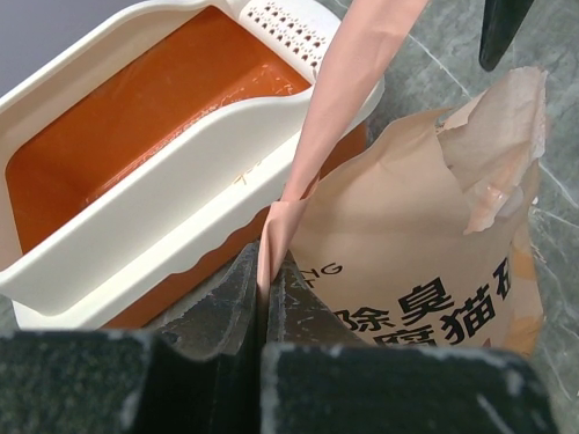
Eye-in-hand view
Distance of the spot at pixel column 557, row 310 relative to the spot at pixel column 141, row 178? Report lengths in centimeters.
33.0 centimeters
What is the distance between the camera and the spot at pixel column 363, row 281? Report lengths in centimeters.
16.6 centimeters
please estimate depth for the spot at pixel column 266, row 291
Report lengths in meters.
0.105 meters
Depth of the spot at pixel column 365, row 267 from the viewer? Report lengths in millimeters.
163 millimeters
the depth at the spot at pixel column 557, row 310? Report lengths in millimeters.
347 millimeters
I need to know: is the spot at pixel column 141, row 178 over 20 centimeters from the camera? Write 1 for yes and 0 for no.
1
